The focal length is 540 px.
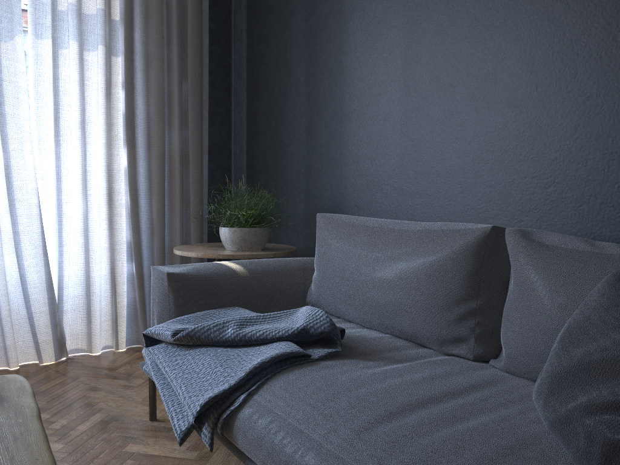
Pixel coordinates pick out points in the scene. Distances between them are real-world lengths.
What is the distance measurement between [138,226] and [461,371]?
2101mm

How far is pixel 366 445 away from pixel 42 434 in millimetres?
588

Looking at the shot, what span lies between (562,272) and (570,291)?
0.05 metres

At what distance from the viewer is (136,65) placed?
9.47 feet

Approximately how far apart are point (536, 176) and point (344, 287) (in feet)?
2.34

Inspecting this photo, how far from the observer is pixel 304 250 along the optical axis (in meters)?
2.80

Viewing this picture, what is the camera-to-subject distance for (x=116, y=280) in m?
2.91

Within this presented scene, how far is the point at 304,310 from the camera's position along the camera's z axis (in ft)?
5.36

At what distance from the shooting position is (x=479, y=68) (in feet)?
6.04

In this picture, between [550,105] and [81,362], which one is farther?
[81,362]

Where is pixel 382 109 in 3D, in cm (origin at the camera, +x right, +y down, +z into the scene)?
(30, -56, 226)

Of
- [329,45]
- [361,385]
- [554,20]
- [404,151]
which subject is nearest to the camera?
[361,385]

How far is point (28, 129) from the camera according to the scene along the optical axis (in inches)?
104

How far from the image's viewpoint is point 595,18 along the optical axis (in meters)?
1.51

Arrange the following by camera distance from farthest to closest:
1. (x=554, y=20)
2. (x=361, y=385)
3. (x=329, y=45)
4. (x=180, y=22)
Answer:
(x=180, y=22) → (x=329, y=45) → (x=554, y=20) → (x=361, y=385)

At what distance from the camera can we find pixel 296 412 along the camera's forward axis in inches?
48.2

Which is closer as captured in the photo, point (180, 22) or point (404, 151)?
point (404, 151)

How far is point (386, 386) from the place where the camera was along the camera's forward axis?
1.27 metres

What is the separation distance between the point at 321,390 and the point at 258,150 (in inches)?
84.0

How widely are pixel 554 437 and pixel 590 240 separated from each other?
556 millimetres

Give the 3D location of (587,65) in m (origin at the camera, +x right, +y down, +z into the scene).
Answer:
(0.79, -0.50, 1.53)

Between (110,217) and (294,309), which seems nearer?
(294,309)

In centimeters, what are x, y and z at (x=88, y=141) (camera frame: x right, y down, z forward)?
(-115, -52, 278)
